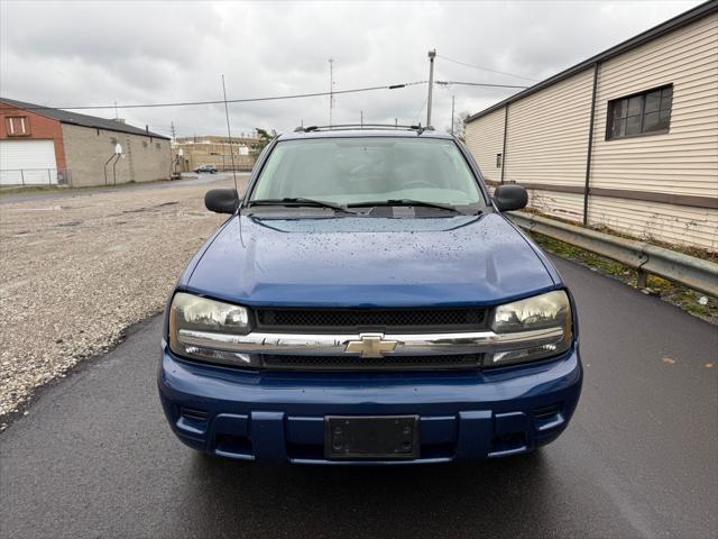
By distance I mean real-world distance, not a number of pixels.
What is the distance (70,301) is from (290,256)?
442 centimetres

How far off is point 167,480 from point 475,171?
2625 millimetres

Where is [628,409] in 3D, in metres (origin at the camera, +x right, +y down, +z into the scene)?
(1.71, 0.89, 3.17)

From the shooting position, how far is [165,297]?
588 centimetres

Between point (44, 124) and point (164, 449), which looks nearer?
point (164, 449)

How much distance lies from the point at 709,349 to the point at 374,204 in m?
3.25

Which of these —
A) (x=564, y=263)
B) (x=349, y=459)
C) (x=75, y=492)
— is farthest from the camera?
(x=564, y=263)

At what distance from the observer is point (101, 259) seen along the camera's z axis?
7.93 m

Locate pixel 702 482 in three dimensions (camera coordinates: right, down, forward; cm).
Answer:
(168, 104, 245)

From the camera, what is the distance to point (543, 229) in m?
9.38

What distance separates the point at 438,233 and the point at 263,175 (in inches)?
57.6

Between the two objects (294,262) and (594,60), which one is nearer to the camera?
(294,262)

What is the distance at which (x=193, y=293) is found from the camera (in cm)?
207

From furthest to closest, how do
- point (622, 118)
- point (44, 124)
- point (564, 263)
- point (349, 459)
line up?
point (44, 124)
point (622, 118)
point (564, 263)
point (349, 459)

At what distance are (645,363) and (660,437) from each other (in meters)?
1.18

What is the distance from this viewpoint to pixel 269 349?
1.95 meters

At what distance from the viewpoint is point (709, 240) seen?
8.59 meters

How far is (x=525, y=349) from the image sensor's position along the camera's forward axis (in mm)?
2020

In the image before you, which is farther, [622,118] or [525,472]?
[622,118]

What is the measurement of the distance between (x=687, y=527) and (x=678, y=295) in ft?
14.8

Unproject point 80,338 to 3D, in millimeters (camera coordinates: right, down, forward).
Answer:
(-2457, 608, 4402)

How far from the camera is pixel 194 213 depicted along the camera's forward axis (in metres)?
15.7

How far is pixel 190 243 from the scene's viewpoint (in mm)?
9617
